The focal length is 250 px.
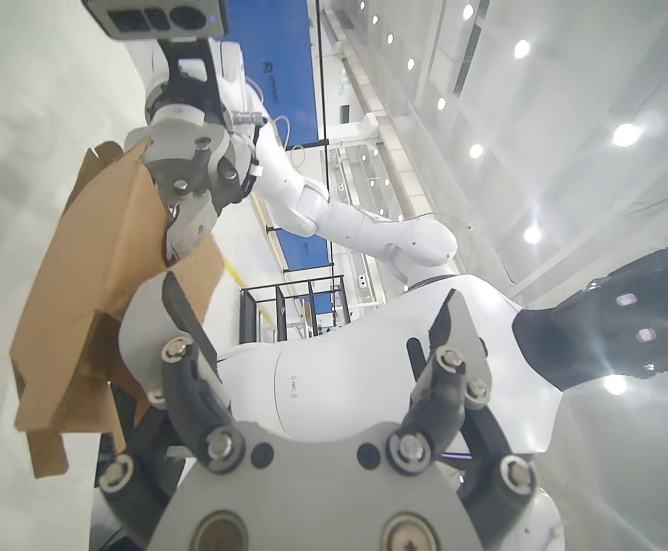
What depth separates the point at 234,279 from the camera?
2555 millimetres

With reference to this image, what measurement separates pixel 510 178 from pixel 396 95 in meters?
3.45

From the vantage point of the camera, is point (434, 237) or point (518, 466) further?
point (434, 237)

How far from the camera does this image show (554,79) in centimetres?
282.1

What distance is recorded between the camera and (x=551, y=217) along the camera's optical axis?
334.6 centimetres

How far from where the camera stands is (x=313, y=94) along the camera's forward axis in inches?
103.00

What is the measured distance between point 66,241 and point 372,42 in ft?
27.38

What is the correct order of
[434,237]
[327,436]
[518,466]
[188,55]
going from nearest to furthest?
[518,466] < [188,55] < [327,436] < [434,237]

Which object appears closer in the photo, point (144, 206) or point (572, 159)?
point (144, 206)

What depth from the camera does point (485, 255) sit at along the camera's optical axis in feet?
14.55

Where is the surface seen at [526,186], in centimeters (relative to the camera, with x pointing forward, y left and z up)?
(356.2, -309.5, 140.7)

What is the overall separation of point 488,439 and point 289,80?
3.17 metres

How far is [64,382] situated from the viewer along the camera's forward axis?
76 mm

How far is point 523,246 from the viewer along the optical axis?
12.587ft

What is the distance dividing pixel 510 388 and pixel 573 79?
14.593 ft

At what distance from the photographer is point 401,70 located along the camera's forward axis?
536.9cm

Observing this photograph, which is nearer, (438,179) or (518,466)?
(518,466)

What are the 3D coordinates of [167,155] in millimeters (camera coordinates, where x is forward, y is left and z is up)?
(161, 100, 83)

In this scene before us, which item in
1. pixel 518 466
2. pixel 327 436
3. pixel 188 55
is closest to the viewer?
pixel 518 466

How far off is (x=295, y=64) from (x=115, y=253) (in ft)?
10.06

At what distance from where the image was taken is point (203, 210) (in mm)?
154

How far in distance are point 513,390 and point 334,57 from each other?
7.40 metres

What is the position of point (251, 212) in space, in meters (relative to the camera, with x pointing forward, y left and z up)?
(3.449, 0.942, 0.943)
